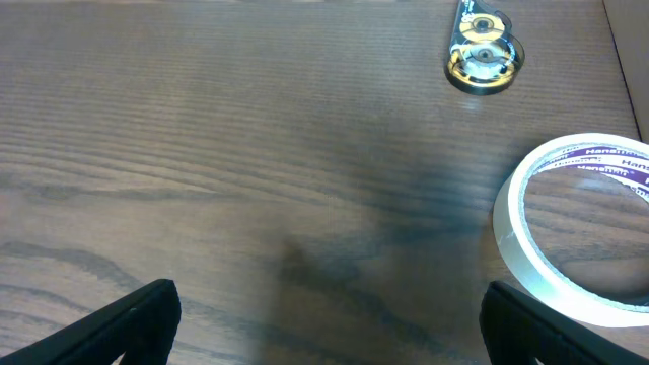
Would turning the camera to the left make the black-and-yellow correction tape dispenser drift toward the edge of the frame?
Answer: Yes
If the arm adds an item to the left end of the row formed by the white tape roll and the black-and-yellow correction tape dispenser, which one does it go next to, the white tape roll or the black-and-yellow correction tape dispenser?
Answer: The black-and-yellow correction tape dispenser
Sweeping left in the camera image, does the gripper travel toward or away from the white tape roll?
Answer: Away from
